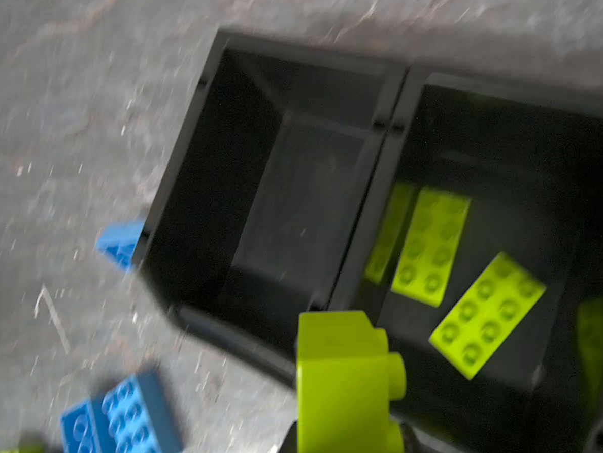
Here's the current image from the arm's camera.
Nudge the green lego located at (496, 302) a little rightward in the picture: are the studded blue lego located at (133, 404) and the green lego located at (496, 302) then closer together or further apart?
Further apart
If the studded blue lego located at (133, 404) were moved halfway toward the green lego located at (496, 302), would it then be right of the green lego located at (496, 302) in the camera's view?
No
